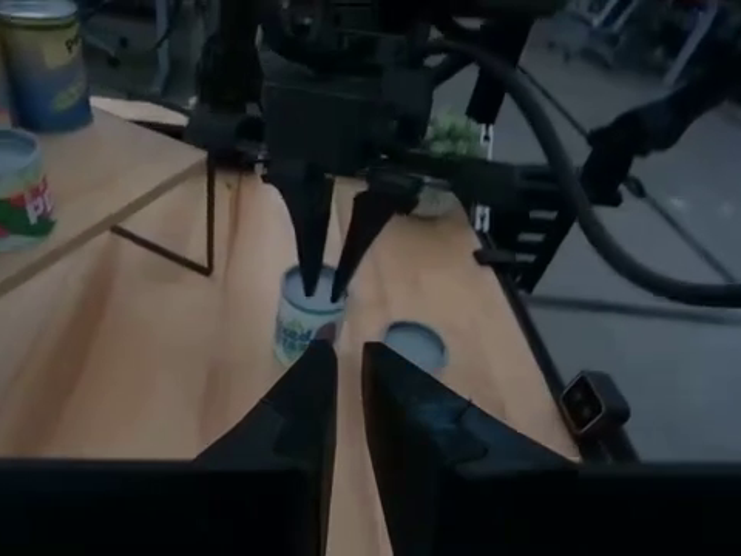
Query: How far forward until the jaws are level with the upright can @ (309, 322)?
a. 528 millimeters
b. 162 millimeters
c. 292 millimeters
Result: c.
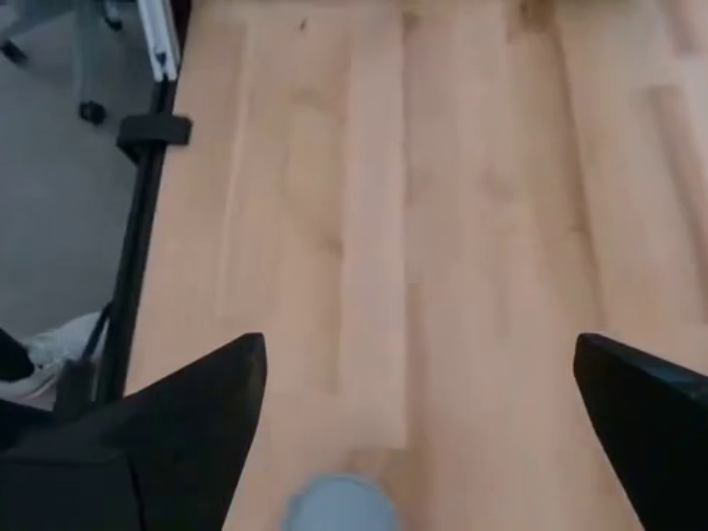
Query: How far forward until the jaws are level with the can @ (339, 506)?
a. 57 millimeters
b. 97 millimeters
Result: b.
